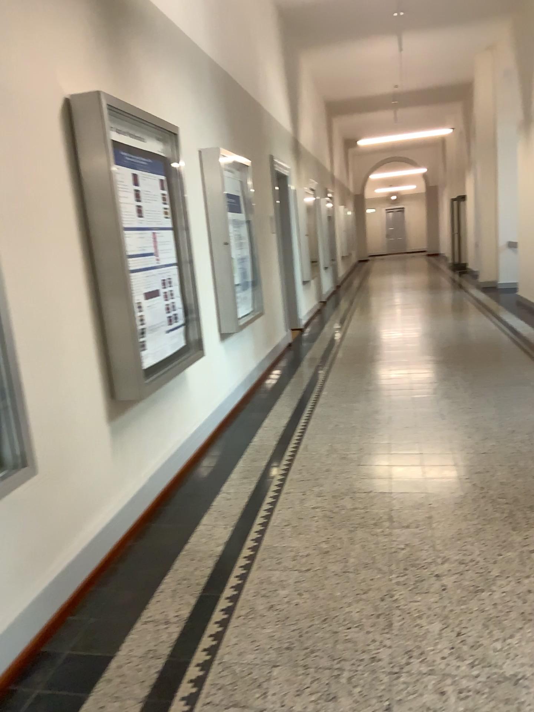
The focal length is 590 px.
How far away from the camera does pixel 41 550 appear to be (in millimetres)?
2387

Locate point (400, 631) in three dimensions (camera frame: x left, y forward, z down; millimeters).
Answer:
(-490, 2195, 1027)

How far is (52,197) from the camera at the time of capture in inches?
103

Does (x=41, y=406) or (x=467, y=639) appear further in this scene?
(x=41, y=406)

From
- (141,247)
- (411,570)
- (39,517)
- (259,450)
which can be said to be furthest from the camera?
(259,450)

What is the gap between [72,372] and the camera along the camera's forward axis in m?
2.68

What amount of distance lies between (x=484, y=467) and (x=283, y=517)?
1.28m

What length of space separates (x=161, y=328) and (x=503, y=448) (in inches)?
90.2

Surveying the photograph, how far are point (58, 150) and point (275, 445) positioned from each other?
7.96 feet

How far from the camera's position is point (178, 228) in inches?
153

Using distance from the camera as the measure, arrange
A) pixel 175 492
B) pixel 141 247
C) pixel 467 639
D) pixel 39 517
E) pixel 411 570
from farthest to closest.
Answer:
pixel 175 492 → pixel 141 247 → pixel 411 570 → pixel 39 517 → pixel 467 639

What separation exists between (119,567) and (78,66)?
2404 mm

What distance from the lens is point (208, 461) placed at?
4.09 metres

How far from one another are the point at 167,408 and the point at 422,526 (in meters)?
1.73

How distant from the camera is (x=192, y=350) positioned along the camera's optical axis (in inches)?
162

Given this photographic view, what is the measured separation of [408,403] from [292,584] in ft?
8.68

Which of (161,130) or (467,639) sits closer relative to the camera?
(467,639)

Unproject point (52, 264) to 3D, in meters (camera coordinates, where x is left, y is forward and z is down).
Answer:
(0.94, 2.58, -0.39)

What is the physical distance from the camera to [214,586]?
101 inches

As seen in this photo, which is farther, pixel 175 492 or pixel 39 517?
pixel 175 492

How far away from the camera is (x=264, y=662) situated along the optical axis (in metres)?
2.10

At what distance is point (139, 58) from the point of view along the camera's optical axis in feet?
11.9

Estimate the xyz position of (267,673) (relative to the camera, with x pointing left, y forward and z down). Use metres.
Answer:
(0.00, 2.04, 1.10)
